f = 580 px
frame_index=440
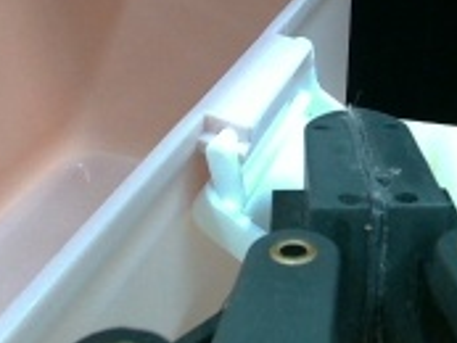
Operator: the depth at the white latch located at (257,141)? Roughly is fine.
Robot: about 9 cm
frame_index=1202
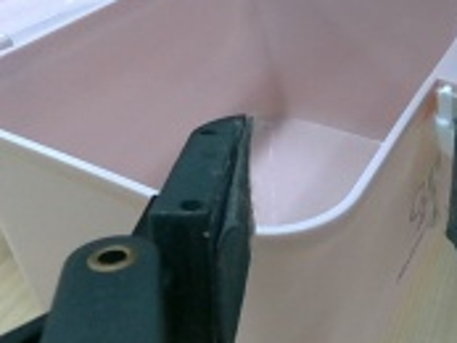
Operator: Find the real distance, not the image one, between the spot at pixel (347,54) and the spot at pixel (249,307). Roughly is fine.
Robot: about 23 cm
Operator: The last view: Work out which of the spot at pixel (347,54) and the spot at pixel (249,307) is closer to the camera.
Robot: the spot at pixel (249,307)
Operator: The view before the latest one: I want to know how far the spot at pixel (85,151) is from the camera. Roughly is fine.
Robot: about 30 cm
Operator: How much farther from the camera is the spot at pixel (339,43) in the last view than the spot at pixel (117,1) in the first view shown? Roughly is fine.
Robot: 10 cm
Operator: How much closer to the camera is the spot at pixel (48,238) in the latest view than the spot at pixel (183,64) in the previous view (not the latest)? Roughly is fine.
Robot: 4 cm
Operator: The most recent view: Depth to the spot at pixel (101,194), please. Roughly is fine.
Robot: about 17 cm
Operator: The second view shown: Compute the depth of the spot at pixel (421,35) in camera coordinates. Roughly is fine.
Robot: about 31 cm
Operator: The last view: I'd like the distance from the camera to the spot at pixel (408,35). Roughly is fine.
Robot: about 32 cm
